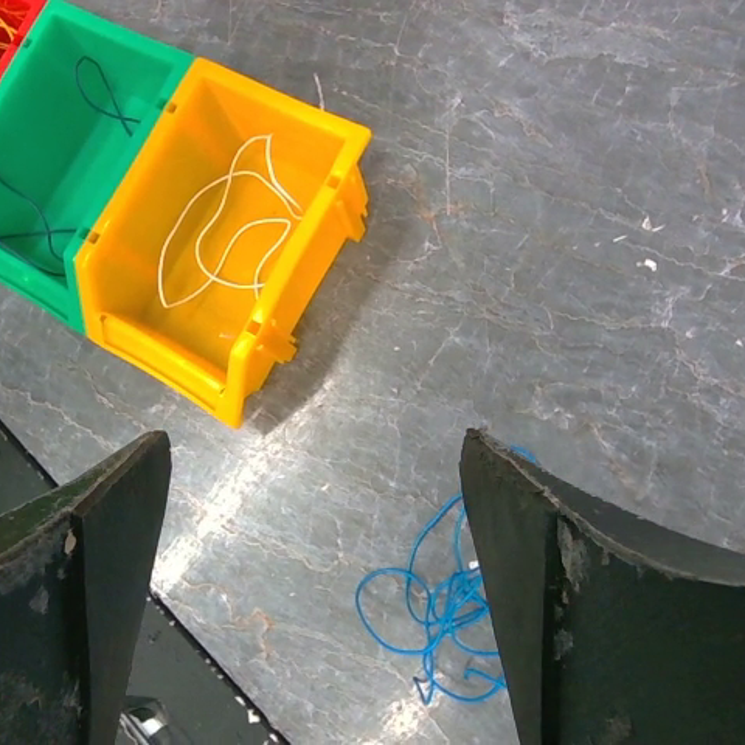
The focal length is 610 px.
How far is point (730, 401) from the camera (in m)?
0.331
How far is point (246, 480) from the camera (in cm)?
38.4
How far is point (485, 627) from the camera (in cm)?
33.9
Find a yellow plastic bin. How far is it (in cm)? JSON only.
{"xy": [208, 337], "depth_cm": 40.0}
